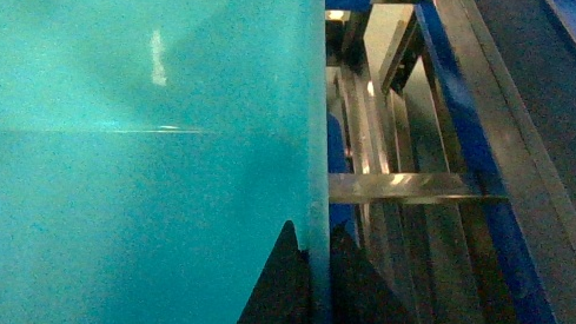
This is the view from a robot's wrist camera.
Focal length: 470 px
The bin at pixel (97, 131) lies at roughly 9 inches from the camera.
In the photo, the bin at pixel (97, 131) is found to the left of the gripper.
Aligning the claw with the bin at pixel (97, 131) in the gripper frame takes 4 inches left and 2 inches down.
